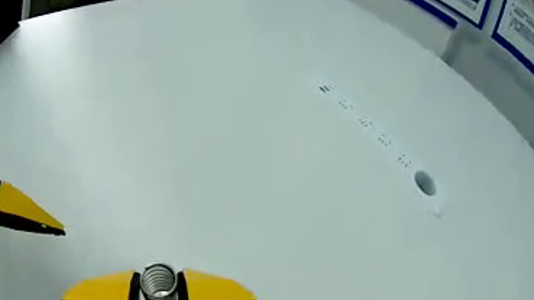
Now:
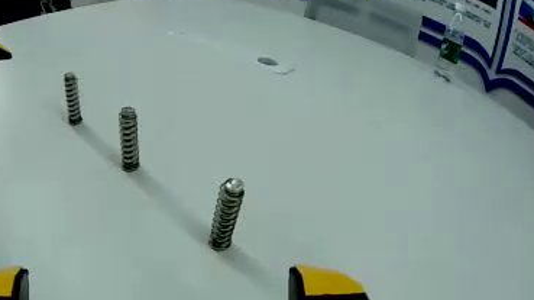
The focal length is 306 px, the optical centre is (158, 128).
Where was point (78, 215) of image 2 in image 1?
out of view
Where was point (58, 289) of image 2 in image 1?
out of view
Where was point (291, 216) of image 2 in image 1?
out of view
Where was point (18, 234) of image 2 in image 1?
out of view
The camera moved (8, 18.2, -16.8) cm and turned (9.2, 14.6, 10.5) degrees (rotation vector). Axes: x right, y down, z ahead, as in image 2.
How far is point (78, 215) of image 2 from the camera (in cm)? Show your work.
Same point in image 1: out of view, so can't triangulate
Depth: about 22.3 cm
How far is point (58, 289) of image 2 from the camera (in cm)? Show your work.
Same point in image 1: out of view, so can't triangulate
Depth: about 16.9 cm
